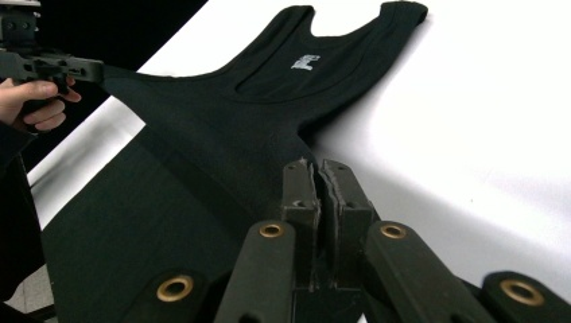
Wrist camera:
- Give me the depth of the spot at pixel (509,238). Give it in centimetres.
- The depth is 14.6 cm.
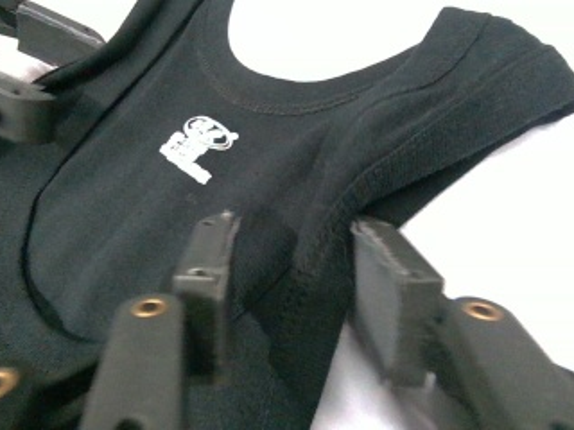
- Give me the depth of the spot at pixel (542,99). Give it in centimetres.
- The depth is 9.4 cm.
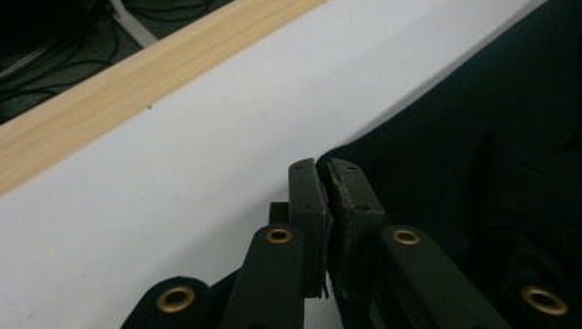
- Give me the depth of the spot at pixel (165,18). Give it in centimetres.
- The depth is 141.8 cm.
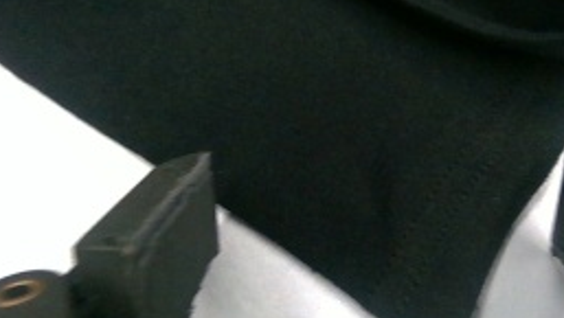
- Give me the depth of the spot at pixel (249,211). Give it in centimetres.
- The depth is 10.9 cm.
